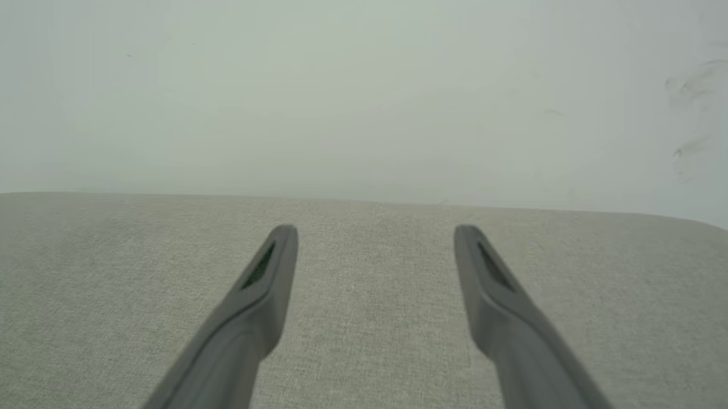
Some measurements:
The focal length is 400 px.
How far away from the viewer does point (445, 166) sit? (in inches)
25.2in

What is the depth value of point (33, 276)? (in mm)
369mm

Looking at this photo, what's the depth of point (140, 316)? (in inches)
12.4in

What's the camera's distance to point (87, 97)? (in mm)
686mm

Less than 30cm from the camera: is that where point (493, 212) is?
No

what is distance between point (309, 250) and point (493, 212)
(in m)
0.223m

